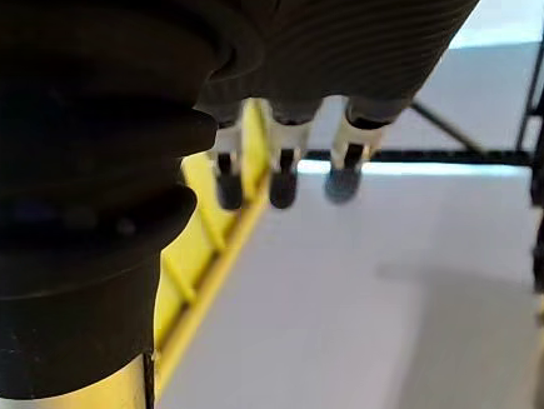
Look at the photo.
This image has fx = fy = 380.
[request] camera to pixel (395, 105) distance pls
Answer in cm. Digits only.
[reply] 9.4
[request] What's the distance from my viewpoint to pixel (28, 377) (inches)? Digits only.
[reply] 2.1
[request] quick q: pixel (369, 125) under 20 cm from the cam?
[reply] Yes
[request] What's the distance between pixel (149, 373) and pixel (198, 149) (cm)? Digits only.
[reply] 4.4
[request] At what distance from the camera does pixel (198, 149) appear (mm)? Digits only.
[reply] 58
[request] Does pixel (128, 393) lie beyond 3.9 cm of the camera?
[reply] Yes
